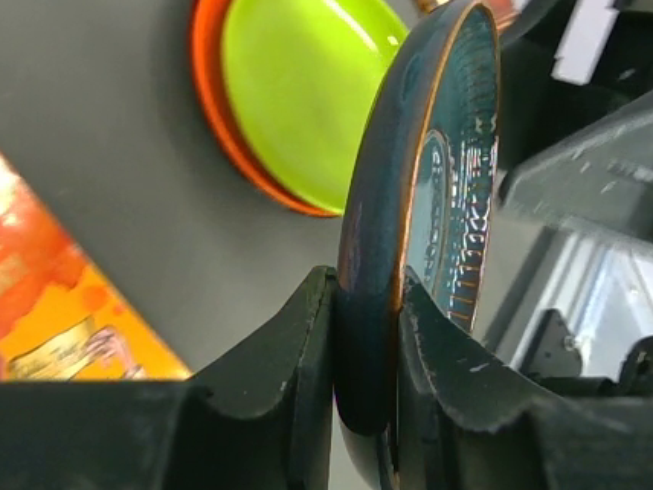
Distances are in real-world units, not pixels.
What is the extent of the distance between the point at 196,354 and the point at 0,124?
12.9 cm

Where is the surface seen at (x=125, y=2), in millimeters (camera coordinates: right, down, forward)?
(-96, -117, 283)

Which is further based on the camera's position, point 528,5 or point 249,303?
point 249,303

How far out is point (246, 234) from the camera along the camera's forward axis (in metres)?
0.316

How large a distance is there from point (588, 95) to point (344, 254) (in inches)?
7.17

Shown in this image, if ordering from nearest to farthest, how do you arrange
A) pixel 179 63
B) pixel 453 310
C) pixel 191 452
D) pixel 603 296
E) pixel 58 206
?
pixel 191 452
pixel 453 310
pixel 58 206
pixel 179 63
pixel 603 296

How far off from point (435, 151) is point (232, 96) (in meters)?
0.135

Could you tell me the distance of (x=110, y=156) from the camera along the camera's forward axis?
0.269 meters

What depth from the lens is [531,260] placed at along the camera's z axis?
535 millimetres

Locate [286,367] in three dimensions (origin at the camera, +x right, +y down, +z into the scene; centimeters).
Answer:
(-0.6, 1.7, 8.7)

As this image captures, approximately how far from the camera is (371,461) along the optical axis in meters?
0.121

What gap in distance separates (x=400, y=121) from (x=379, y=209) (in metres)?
0.018

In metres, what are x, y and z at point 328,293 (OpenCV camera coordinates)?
(0.001, 0.010, 0.123)

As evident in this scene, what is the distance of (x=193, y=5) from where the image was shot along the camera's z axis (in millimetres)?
285

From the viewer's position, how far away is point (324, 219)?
1.169 ft

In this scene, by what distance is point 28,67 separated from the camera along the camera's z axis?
0.814ft

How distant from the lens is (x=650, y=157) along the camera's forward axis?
179 mm

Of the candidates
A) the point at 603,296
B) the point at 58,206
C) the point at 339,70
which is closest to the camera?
the point at 58,206

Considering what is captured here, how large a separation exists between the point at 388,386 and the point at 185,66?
0.779 ft

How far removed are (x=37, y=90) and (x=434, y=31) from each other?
0.628 feet

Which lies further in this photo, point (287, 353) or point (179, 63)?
point (179, 63)

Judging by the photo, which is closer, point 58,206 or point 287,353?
point 287,353

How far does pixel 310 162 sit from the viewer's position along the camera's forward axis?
12.77 inches
